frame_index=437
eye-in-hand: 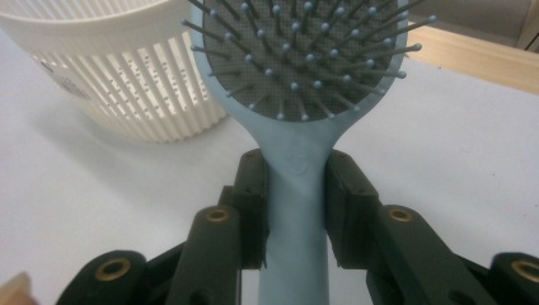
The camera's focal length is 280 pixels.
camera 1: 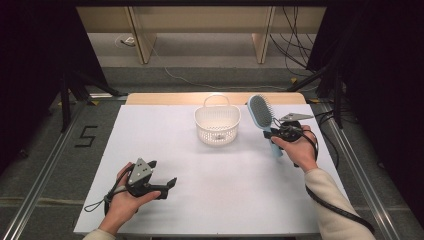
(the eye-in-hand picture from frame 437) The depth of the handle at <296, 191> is 87 mm.
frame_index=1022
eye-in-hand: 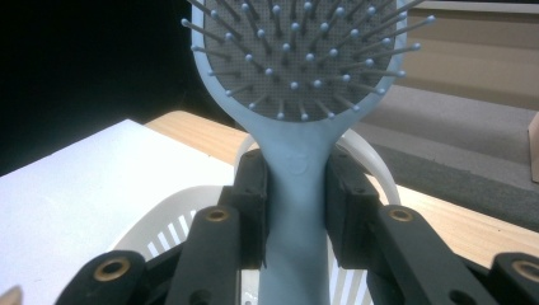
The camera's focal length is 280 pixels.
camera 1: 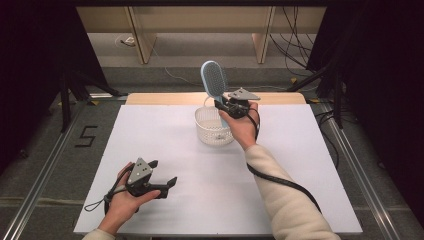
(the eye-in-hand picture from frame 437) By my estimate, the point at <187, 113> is 188 mm from the camera.
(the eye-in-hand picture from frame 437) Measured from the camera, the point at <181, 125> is 196 mm away.
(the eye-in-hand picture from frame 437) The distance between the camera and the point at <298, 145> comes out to 85 mm.
